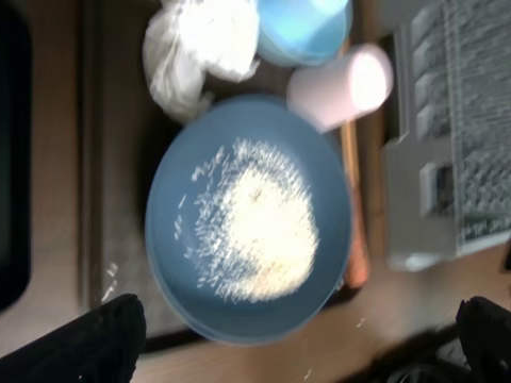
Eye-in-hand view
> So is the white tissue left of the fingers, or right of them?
left
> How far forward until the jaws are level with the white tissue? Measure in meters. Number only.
0.236
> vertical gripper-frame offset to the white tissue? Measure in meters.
0.067 up
